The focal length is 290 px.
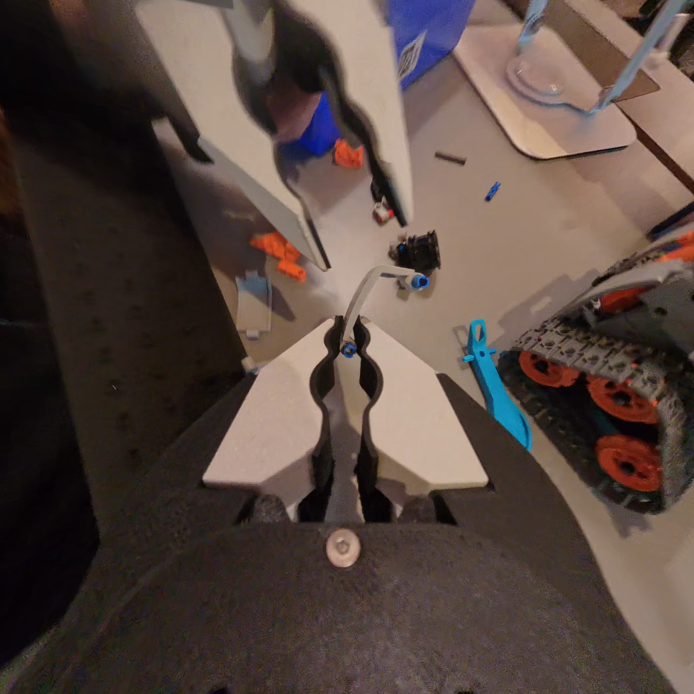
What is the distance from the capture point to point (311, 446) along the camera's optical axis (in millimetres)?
71

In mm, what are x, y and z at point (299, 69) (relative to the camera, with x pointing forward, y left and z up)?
(130, 21, 124)

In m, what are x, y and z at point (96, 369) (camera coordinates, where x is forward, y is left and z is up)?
(0.171, 0.147, -0.013)

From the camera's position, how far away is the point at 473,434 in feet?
0.245

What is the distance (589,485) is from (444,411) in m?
0.205

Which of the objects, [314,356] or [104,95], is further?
[104,95]

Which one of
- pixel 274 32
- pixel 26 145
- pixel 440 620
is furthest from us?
pixel 26 145

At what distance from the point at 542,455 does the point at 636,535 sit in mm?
77

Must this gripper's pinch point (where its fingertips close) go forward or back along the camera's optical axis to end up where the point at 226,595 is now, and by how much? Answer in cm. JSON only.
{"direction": "back", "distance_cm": 10.9}

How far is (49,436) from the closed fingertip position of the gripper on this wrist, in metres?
0.188

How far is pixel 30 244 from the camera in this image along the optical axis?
198 millimetres

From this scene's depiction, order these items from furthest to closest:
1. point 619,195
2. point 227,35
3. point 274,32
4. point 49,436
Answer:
point 619,195 > point 49,436 > point 274,32 > point 227,35

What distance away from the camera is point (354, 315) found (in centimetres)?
12.3

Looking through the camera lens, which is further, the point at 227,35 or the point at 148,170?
the point at 148,170

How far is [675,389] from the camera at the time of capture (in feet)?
0.483

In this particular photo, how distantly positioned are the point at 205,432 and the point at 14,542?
0.606ft

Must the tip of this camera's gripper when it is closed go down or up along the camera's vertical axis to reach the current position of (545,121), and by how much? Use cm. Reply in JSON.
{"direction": "up", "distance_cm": 23.9}

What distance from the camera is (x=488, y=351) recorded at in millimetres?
219

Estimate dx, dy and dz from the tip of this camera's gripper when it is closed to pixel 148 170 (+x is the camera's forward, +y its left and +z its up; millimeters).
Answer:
(74, 156, 123)

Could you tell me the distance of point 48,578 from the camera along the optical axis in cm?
18.8

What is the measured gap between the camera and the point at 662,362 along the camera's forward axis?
0.152 metres

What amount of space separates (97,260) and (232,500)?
0.214 meters

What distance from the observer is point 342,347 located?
0.128m

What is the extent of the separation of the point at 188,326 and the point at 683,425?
0.926 feet

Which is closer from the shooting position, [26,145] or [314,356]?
[314,356]

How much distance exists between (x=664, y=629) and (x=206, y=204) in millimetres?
436

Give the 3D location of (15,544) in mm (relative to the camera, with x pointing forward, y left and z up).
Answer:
(158, 180, -107)
